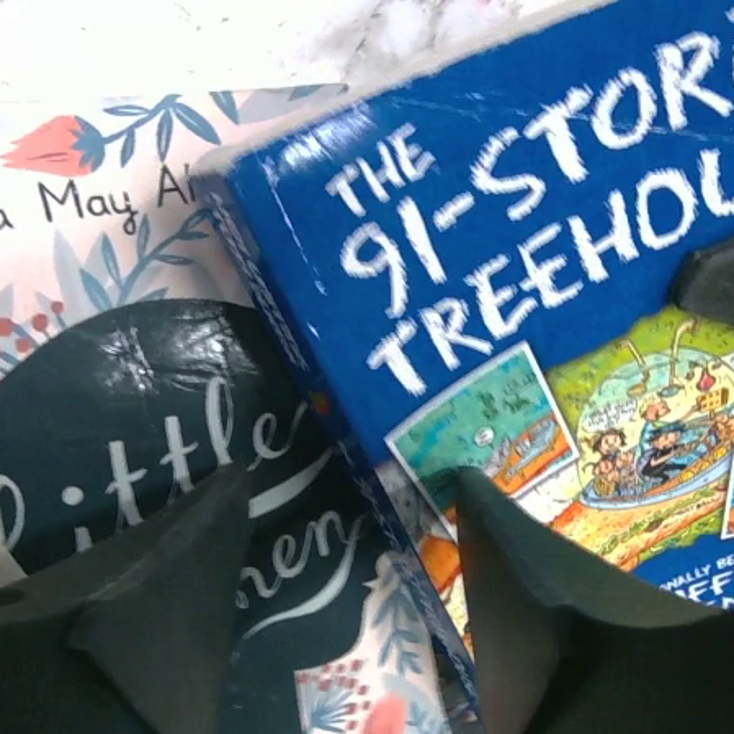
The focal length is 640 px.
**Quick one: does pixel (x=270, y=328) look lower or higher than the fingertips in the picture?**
higher

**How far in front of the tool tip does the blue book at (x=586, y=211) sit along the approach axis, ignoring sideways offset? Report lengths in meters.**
0.025 meters

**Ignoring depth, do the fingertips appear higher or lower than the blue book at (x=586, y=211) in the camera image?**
lower

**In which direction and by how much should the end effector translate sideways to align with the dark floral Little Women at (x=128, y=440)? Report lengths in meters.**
left: 0.046 meters

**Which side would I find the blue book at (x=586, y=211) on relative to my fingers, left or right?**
right

